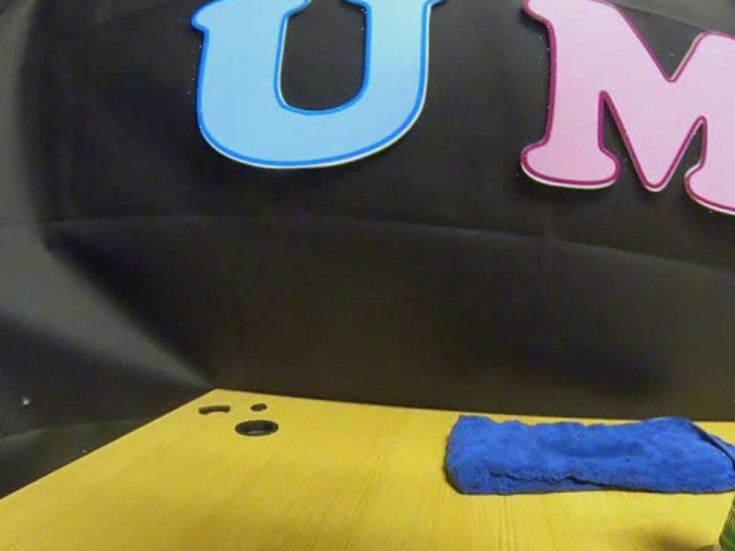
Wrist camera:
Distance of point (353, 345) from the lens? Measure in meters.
roughly 0.627 meters
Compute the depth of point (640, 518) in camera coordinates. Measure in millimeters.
roughly 306 millimeters
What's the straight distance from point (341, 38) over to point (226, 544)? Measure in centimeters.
roughly 63.6 centimeters
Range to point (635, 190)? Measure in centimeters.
roughly 49.5 centimeters
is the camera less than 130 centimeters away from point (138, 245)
yes
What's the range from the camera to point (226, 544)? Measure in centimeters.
roughly 29.3 centimeters
